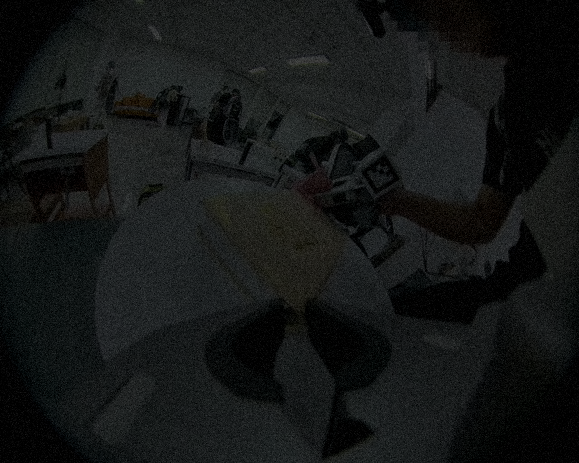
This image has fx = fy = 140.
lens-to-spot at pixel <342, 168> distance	1.04 m
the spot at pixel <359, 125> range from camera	3.39 m
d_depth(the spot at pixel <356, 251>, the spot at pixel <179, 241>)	0.27 m
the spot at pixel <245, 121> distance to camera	4.65 m
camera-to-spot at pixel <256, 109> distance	4.58 m
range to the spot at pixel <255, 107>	4.50 m
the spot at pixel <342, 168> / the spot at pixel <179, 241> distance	1.17 m
